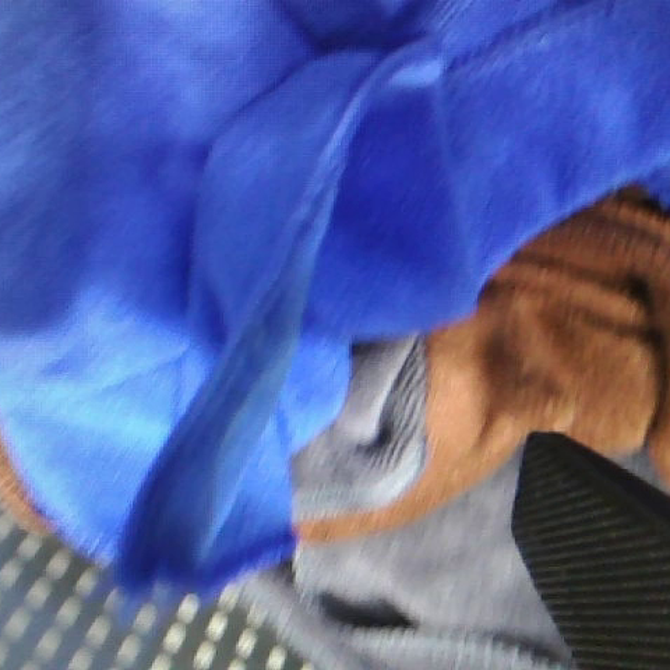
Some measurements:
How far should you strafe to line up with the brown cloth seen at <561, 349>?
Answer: Right 73 mm.
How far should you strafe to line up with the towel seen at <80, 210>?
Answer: Left 32 mm.
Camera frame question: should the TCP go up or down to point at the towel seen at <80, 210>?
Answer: Up.
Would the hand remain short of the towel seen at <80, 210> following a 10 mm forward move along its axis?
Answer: Yep.
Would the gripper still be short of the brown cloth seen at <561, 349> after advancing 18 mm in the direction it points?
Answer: Yep.
